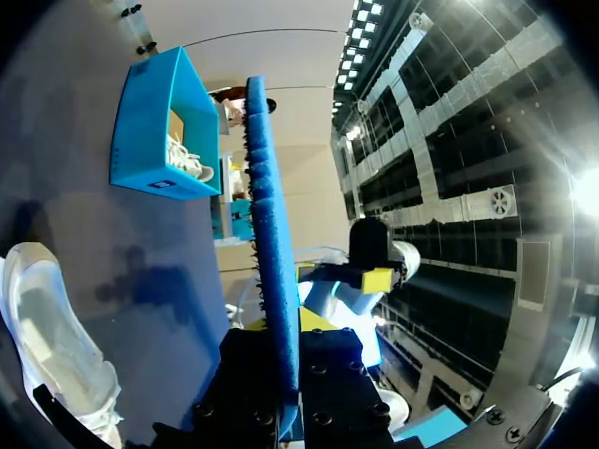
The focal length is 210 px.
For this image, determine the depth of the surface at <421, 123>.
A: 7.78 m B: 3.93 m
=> B
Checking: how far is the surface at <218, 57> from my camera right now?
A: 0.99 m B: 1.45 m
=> B
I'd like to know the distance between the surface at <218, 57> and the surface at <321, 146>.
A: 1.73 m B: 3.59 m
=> A
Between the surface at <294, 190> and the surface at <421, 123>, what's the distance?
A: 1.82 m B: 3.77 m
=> B
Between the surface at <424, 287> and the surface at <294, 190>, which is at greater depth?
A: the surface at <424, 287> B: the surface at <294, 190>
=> A
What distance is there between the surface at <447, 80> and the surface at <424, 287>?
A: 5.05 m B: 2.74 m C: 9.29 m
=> A
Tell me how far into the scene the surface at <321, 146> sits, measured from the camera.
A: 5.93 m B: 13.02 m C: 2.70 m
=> C
